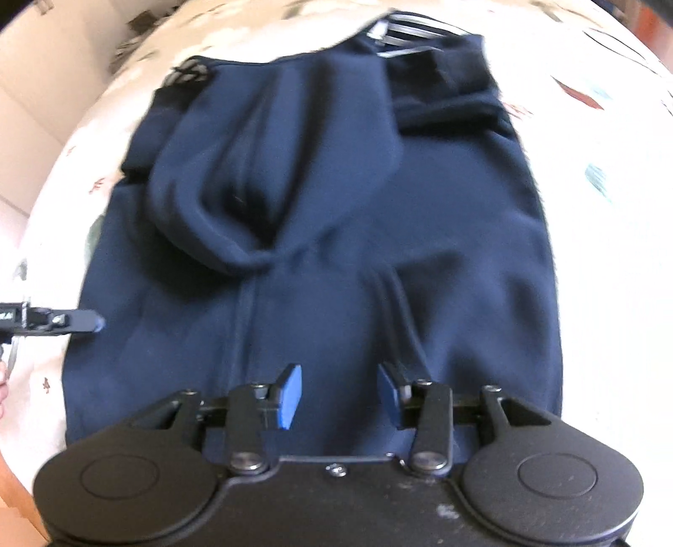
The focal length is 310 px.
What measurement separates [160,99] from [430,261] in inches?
18.89

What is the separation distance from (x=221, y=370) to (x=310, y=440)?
94 millimetres

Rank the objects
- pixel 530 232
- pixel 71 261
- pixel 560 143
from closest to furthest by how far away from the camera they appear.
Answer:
pixel 530 232, pixel 560 143, pixel 71 261

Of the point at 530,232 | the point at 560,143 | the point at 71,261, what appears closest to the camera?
the point at 530,232

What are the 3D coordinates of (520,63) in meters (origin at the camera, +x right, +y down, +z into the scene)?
(0.272, -0.344, 0.308)

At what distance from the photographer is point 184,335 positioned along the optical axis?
257 mm

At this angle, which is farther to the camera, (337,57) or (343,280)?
(337,57)

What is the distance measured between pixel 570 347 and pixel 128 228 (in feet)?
1.52

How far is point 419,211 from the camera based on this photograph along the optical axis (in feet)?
0.80

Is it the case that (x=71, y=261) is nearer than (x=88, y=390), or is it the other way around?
(x=88, y=390)

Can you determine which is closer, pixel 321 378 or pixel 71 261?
pixel 321 378

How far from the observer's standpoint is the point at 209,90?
306 mm

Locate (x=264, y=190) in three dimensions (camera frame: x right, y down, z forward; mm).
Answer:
(-60, -84, 238)

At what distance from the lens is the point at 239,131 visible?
27.5 cm

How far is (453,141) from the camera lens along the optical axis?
0.862 ft

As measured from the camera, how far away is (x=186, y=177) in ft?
0.85

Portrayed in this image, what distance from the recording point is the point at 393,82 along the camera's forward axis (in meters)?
0.30

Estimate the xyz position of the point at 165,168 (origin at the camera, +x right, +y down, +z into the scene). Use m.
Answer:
(-0.187, -0.136, 0.282)

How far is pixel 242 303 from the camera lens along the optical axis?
9.84 inches

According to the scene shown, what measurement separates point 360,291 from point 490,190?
5.77 inches

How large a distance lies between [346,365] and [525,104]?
363mm

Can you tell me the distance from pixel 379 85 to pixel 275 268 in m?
0.21

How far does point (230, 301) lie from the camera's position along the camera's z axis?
25.4 centimetres
